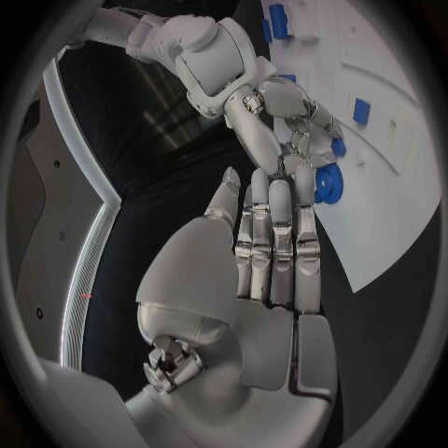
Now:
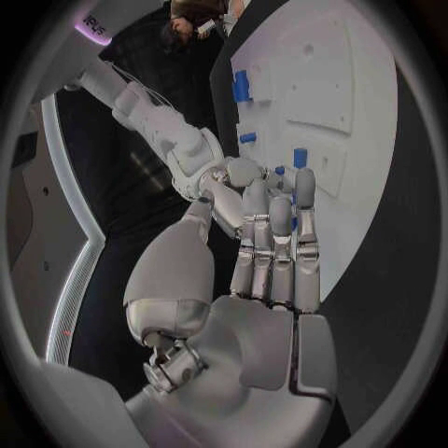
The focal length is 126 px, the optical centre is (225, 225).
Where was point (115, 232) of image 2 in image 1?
[131, 193]
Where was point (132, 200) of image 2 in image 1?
[147, 159]
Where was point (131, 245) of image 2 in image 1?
[148, 204]
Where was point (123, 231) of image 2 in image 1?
[140, 190]
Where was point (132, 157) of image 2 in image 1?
[145, 116]
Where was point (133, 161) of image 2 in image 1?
[147, 120]
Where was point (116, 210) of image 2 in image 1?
[132, 171]
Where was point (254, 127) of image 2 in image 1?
[293, 69]
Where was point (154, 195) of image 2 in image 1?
[171, 152]
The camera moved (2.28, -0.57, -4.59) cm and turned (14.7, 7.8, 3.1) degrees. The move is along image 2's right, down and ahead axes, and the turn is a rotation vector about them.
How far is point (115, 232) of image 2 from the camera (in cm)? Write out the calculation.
Match in image 1: (131, 193)
Lens distortion: too large to triangulate
Depth: about 133.6 cm
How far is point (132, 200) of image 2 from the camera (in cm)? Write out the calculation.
Match in image 1: (147, 159)
Lens distortion: too large to triangulate
Depth: about 113.9 cm
